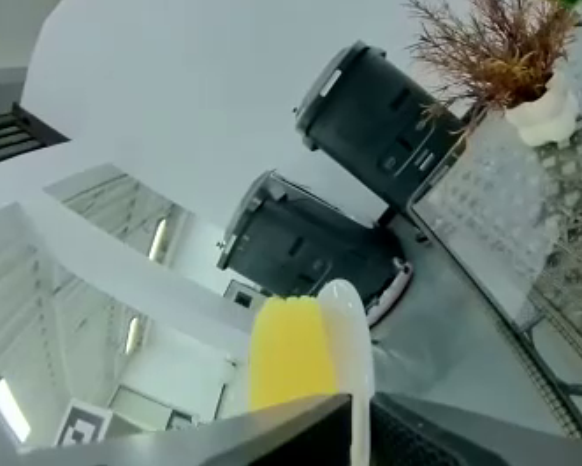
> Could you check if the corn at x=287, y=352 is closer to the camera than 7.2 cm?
nope
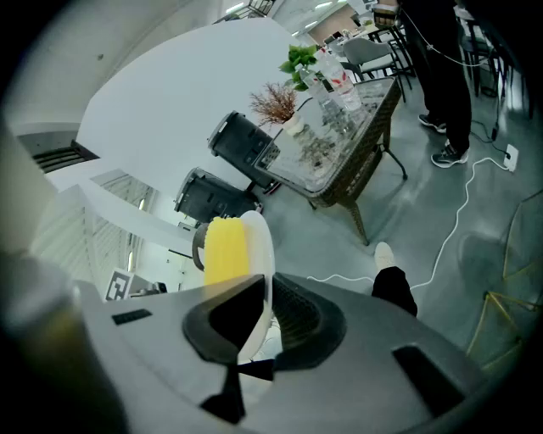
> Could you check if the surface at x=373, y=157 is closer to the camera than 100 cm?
yep
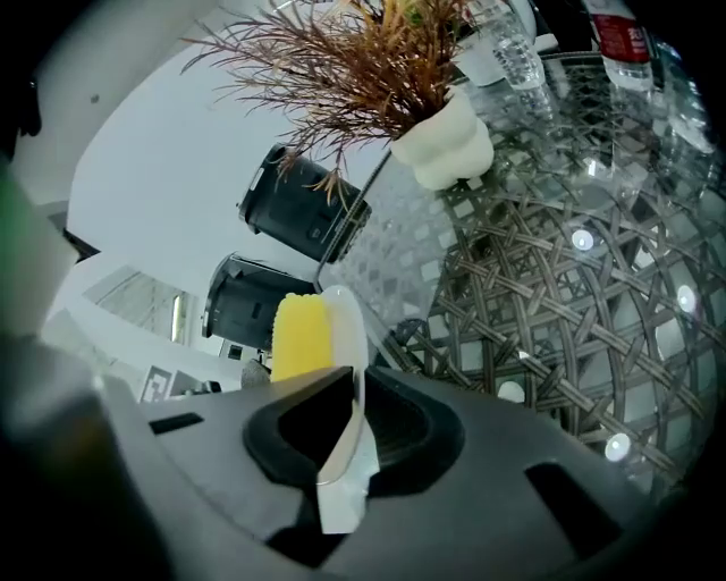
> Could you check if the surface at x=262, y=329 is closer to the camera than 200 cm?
yep
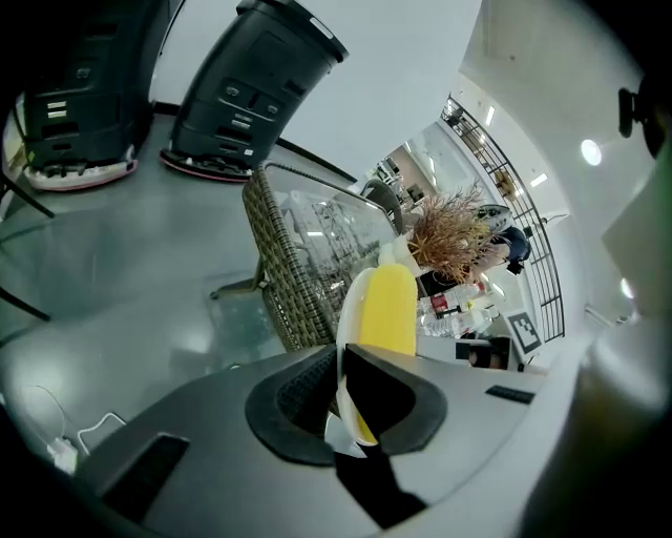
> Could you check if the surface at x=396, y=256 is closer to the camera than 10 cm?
nope
